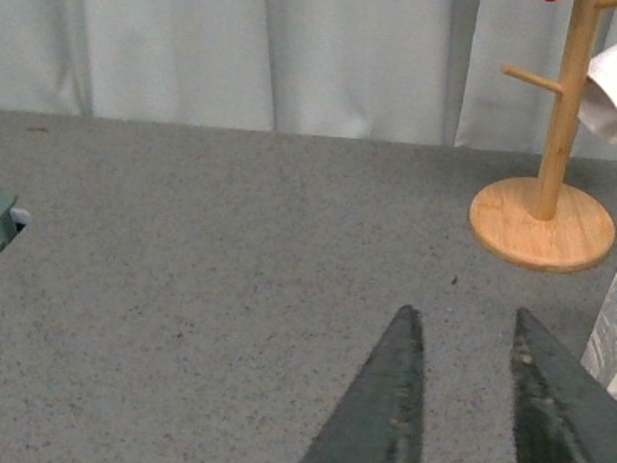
What's the range from the camera to point (469,356)?
0.464 metres.
How far from the camera would you say point (254,298) is?
0.521 metres.
What depth would a depth sensor at the camera report for point (490,20)?
0.601 metres.
Taking point (45,418) as the reference, how far behind it is point (114,259) in depth?
0.127 metres.
